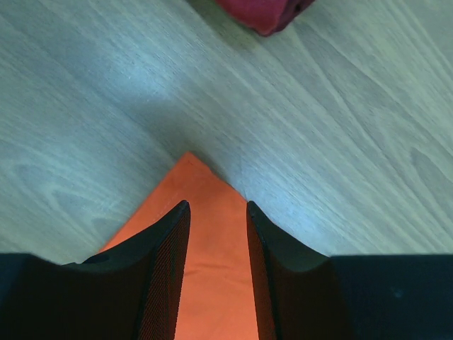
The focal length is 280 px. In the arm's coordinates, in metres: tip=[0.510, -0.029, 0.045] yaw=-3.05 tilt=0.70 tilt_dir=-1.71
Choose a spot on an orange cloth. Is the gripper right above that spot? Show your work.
Orange cloth: at (217, 302)
Where the gripper would land: (210, 194)
Offset right in the picture ~ 0.004 m
Offset up in the picture ~ -0.079 m
Picture right, in the arm's axes = (cos(yaw), sin(yaw)) = (cos(-3.05), sin(-3.05)) = (-0.996, -0.091)
Picture up, in the arm's axes = (-sin(yaw), cos(yaw)) = (0.091, -0.996)
Move = offset right * picture right + offset up * picture up = 0.004 * (-0.996, -0.091) + (-0.079) * (0.091, -0.996) = (-0.011, 0.078) m
New position = tip + move = (0.510, -0.029) + (-0.011, 0.078) = (0.499, 0.049) m
Length of the move = sqrt((-0.011)**2 + 0.078**2) = 0.079 m
Lined up (within 0.02 m)? 0.079 >= 0.02, so no
